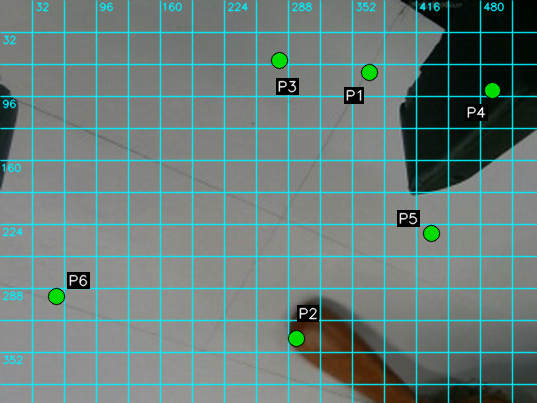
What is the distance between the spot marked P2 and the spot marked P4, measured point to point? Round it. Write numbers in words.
eighteen centimetres
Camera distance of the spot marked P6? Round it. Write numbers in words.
twenty centimetres
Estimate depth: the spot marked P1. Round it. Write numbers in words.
eighteen centimetres
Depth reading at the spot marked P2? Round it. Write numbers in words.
twenty-two centimetres
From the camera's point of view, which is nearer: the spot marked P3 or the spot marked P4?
the spot marked P4
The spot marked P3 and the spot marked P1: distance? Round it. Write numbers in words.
four centimetres
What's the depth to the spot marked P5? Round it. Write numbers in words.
twenty-two centimetres
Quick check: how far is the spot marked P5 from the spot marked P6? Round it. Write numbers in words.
twenty centimetres
